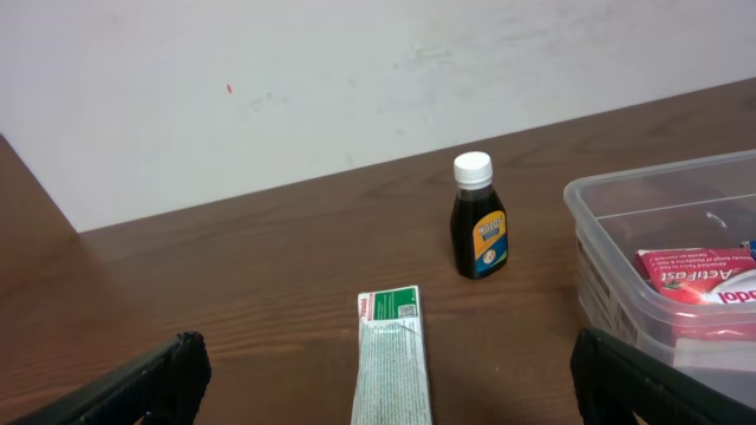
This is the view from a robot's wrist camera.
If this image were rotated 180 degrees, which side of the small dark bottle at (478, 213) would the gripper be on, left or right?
right
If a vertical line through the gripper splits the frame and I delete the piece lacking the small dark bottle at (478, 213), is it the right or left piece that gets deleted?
left
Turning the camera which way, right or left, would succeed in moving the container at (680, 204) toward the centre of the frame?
right
